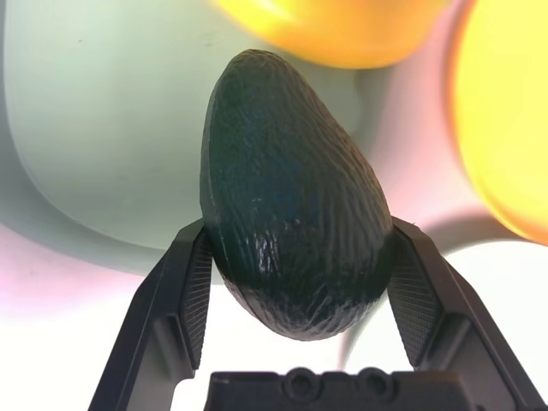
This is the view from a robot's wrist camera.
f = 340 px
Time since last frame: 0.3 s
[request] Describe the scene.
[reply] A black two-fingered gripper holds a dark, wrinkled avocado in the middle of the view. Behind it, out of focus, are a pale greenish container and rounded yellow-orange items. The surface below is bright, with white and pinkish areas.
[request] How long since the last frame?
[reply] 0.3 s
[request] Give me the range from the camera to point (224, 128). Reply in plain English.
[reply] The camera is separated from point (224, 128) by 11.0 cm.
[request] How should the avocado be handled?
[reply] Grip it gently but securely so it isn't bruised or dropped.
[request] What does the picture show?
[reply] A dark avocado is held between black gripper fingers above a blurry background of pale and yellow-orange items.
